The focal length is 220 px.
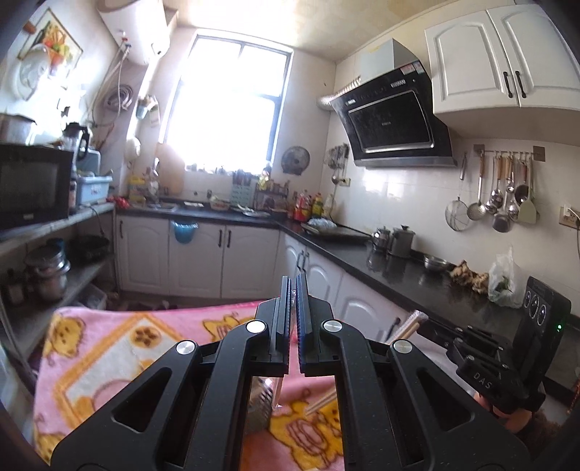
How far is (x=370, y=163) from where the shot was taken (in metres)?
1.52

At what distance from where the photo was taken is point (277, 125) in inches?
82.08

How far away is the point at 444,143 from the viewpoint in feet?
2.91

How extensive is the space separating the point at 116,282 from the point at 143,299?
0.24 m

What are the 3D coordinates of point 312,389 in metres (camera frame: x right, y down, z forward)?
(0.051, 0.355, 0.407)

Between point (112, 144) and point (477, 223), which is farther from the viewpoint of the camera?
point (112, 144)

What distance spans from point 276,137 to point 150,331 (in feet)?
6.63

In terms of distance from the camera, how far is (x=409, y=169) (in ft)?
4.14

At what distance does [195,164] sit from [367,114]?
153.9cm

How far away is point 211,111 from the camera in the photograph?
1905mm

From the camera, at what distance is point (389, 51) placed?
93.1 cm

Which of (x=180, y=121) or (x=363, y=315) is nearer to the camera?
(x=363, y=315)

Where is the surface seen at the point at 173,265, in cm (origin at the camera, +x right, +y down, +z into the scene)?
(-83.3, 24.7, 144.6)

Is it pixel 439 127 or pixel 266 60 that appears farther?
pixel 266 60

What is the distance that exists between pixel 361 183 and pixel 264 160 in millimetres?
1001

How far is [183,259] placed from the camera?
1.46 metres

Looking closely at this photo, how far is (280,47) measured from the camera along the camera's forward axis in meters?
1.90
